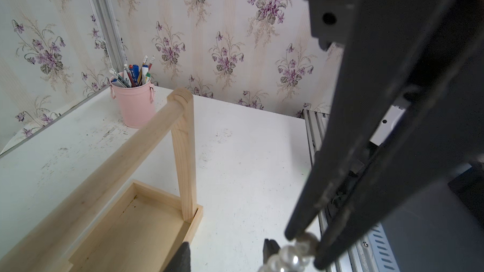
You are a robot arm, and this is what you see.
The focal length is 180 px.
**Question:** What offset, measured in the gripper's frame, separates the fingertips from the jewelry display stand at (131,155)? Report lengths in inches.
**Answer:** left: 2.7; up: 1.0; forward: 1.9

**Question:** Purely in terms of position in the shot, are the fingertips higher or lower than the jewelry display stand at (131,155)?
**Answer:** lower

